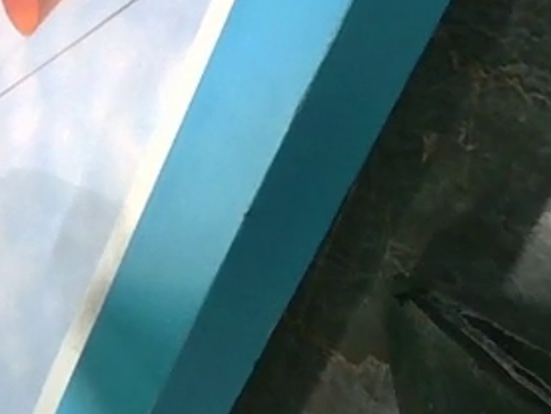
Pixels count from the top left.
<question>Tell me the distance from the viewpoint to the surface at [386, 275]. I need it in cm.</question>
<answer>It's roughly 16.0 centimetres from the lens.</answer>
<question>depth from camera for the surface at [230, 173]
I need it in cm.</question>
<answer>Around 12.4 centimetres.</answer>
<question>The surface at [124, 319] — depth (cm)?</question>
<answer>Its depth is about 13.9 centimetres.</answer>
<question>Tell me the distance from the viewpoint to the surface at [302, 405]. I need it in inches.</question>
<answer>The camera is 7.0 inches from the surface at [302, 405].</answer>
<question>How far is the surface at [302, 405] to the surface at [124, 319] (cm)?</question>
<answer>Roughly 5.3 centimetres.</answer>
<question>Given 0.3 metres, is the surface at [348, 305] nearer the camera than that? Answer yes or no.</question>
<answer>Yes.</answer>
